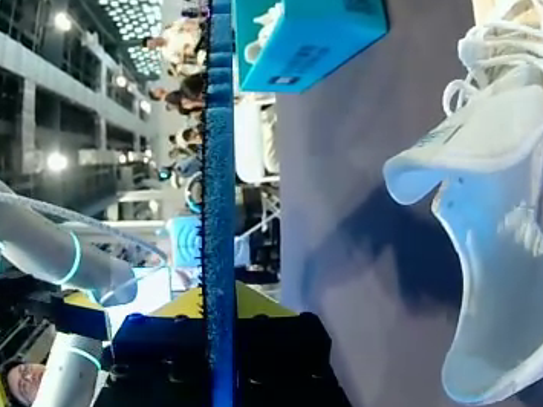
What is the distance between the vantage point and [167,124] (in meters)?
7.017

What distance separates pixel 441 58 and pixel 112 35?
333.33 inches

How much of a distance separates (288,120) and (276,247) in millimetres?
2695

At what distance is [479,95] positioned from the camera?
4.94 inches

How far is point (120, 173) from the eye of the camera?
7193mm

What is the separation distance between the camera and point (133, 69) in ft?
22.746

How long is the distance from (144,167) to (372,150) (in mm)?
7583

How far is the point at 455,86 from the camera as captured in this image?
0.152 metres

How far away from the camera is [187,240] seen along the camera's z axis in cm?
322.4

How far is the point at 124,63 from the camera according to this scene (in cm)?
682.7

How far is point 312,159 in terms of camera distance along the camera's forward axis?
66.3cm

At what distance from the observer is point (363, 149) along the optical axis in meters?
0.460

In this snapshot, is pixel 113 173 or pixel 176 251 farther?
pixel 113 173

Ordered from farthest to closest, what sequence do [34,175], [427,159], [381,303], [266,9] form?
[34,175]
[266,9]
[381,303]
[427,159]

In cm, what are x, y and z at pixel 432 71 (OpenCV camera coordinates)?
(17.5, -13.1, 29.0)

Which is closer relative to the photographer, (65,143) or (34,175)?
(34,175)

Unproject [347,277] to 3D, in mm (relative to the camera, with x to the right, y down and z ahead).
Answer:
(133, 128, 533)

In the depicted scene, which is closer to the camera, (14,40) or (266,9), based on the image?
(266,9)

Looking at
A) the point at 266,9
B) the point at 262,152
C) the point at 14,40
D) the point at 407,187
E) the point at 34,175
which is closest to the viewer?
the point at 407,187

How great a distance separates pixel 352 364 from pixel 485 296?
1.321 feet

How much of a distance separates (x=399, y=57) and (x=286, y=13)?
5.74 inches

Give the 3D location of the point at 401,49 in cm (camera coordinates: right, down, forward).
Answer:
(16.2, -17.5, 33.1)

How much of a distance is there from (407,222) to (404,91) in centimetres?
15.5
